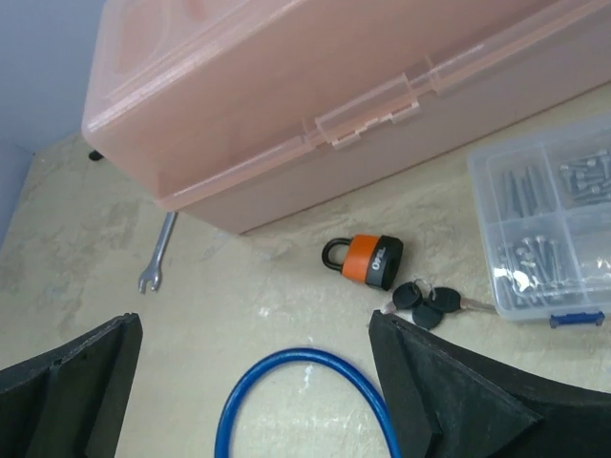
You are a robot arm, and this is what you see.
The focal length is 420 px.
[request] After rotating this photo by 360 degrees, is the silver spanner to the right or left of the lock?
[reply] left
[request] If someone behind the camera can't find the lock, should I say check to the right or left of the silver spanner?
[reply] right
